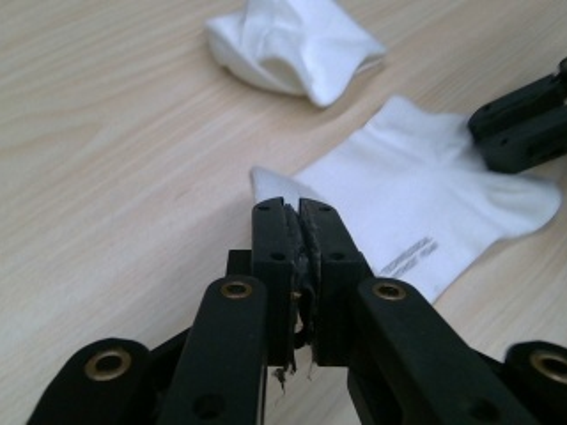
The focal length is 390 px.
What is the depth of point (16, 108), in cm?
19.3
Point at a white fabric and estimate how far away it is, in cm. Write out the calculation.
Location: (291, 45)
Opposite edges: (213, 53), (383, 53)
Size in pixels = 383 - 213 = 170 px
Real size ~ 9.8 cm
Distance from the camera = focal length * real size / size in pixels = 390 * 9.8 / 170 = 22.5 cm
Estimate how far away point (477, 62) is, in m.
0.242
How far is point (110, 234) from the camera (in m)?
0.163
